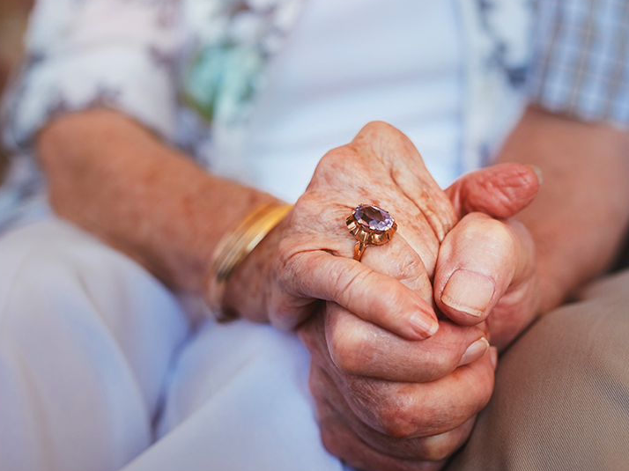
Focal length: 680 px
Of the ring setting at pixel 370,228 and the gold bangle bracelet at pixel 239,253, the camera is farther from the gold bangle bracelet.
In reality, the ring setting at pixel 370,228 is 2cm wide.
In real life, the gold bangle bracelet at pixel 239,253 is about 7cm long.
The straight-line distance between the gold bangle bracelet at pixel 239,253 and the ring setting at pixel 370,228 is 11cm.
